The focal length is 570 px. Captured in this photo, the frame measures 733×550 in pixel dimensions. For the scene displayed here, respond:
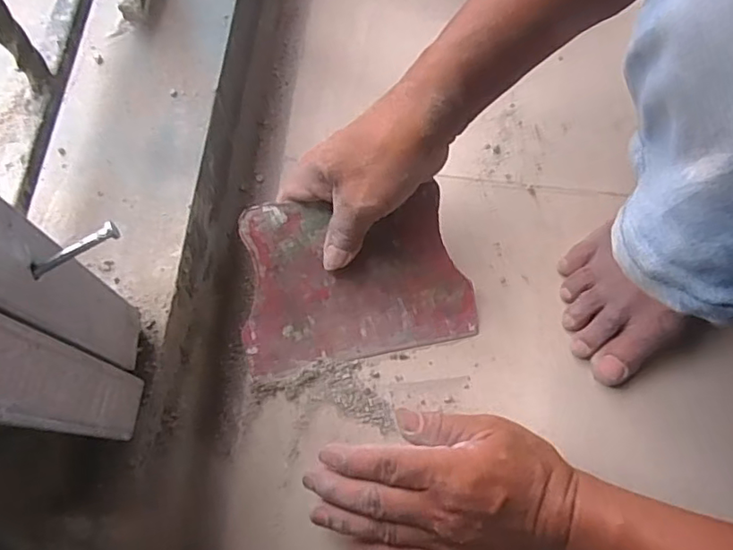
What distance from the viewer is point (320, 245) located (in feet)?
1.307

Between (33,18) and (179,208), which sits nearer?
(179,208)

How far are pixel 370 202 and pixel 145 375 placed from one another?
169mm

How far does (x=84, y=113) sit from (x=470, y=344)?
324 millimetres

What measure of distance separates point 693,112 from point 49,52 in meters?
0.335

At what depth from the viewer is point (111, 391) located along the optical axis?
28.4 cm

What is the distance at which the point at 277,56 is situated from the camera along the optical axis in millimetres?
528

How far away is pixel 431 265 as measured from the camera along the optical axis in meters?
0.421

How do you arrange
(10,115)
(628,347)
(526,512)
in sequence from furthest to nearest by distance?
1. (628,347)
2. (10,115)
3. (526,512)

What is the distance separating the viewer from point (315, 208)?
1.279ft

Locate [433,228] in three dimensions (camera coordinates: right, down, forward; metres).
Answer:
(0.048, -0.033, 0.413)

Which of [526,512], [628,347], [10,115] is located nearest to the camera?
[526,512]

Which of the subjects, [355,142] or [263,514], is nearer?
[355,142]

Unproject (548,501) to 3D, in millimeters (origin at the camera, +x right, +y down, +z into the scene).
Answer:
(107, 133, 339)

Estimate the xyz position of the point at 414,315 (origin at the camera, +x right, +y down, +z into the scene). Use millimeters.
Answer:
(36, 30, 429)

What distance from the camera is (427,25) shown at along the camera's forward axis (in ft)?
1.740

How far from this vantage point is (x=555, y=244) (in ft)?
1.543

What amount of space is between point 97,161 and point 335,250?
17.0 centimetres

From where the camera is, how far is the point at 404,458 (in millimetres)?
341

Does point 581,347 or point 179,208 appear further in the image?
point 581,347

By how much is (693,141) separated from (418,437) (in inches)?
9.26

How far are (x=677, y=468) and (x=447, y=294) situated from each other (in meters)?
0.210

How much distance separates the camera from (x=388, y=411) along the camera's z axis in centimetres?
42.1
